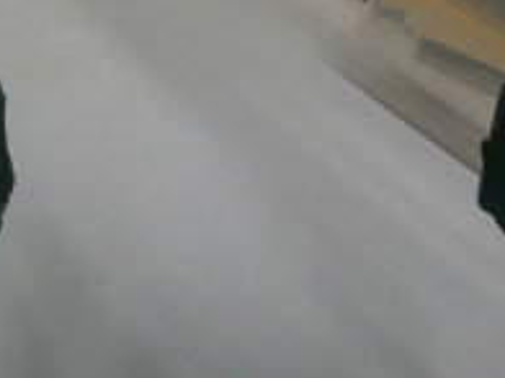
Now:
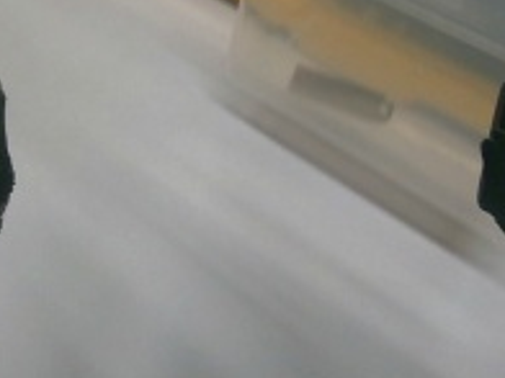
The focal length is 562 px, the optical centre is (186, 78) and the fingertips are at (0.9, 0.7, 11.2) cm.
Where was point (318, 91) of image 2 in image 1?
[441, 62]
